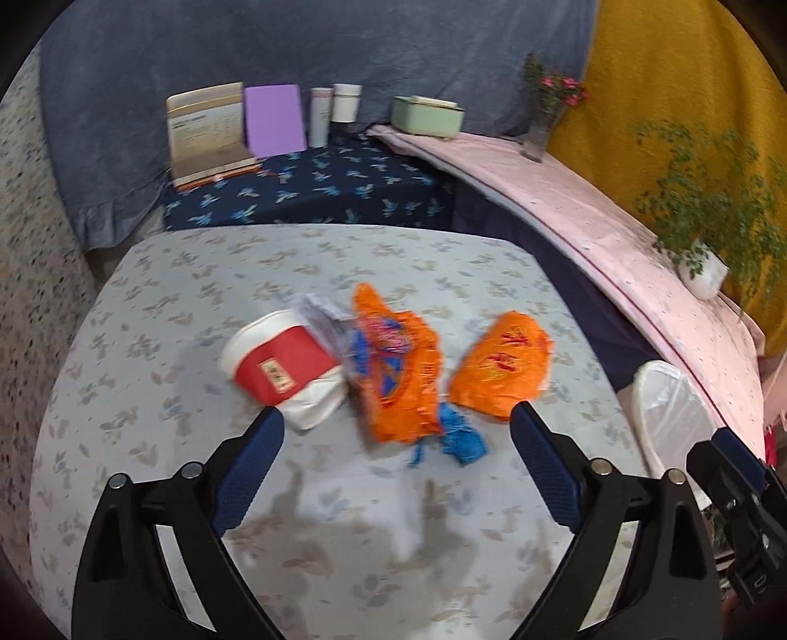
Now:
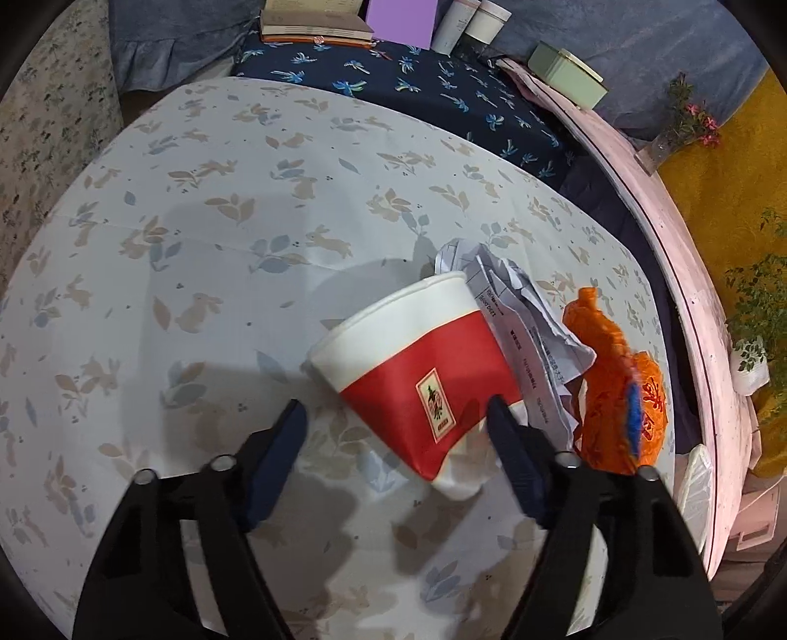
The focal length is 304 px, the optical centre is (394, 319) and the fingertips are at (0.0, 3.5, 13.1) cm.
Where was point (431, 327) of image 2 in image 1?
[267, 339]
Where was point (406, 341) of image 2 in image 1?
[254, 348]
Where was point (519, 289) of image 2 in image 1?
[318, 307]
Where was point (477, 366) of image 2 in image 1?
[299, 352]
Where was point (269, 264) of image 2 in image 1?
[205, 342]
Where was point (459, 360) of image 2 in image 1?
[286, 351]
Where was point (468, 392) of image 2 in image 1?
[296, 366]
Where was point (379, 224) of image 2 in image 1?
[260, 304]
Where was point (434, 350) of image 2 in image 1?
[270, 349]
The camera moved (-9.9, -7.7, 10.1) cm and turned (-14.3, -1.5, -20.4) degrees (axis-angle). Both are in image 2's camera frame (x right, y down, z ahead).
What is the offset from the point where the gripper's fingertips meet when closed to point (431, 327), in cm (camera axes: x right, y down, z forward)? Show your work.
Same point in image 1: (267, 339)
Lens distortion: too large to triangulate
Estimated depth: about 11.7 cm
Right of the camera = (x - centre x) * depth / focal length = (431 - 394) * 11.7 / 304 = 1.4 cm
Down from the camera = (y - centre y) * depth / focal length = (327 - 319) * 11.7 / 304 = 0.3 cm
From the fingertips = (right, down, depth) - fingertips = (1.4, 0.3, 11.7) - (0.0, 3.5, 13.1) = (1.4, -3.2, -1.4) cm
Between the fingers? no
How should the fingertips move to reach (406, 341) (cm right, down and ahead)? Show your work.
Same point in image 1: (254, 348)
Lens distortion: too large to triangulate
Estimated depth: about 11.1 cm
Right of the camera = (x - centre x) * depth / focal length = (406 - 394) * 11.1 / 304 = 0.4 cm
Down from the camera = (y - centre y) * depth / focal length = (341 - 319) * 11.1 / 304 = 0.8 cm
From the fingertips = (right, down, depth) - fingertips = (0.4, 0.8, 11.1) - (0.0, 3.5, 13.1) = (0.4, -2.7, -2.0) cm
Between the fingers? no
